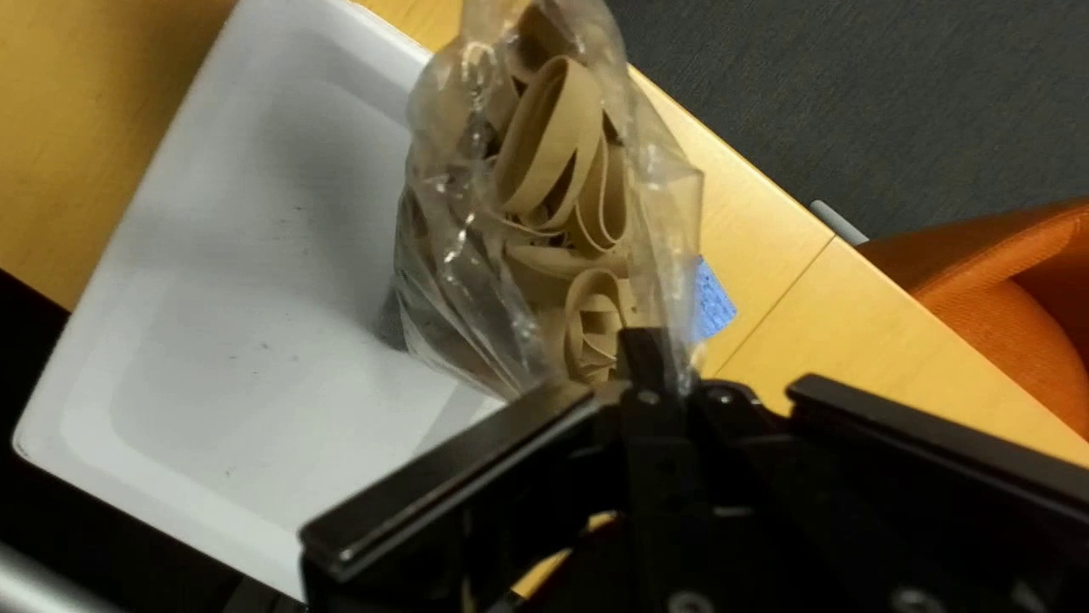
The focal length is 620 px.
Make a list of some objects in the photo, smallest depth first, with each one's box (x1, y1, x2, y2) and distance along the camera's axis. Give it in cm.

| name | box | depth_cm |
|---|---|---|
| white plastic tray | [14, 0, 496, 598] | 40.4 |
| orange chair | [858, 199, 1089, 438] | 81.3 |

